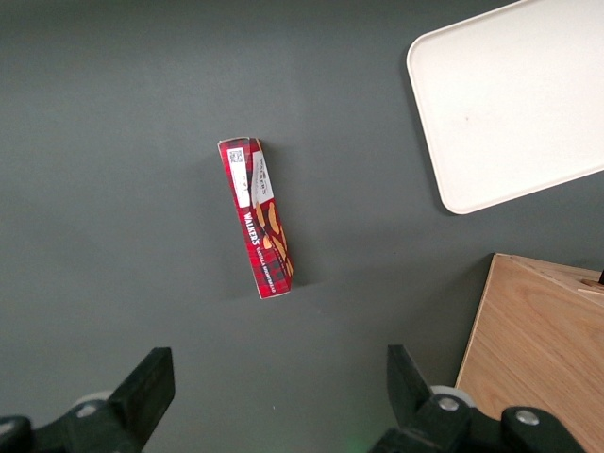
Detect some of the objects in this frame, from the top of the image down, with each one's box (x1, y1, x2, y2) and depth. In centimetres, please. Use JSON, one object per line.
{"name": "white plastic tray", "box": [407, 0, 604, 213], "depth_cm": 53.1}
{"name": "red cookie box", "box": [218, 138, 294, 298], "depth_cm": 45.2}
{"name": "wooden box", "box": [457, 254, 604, 453], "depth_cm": 45.3}

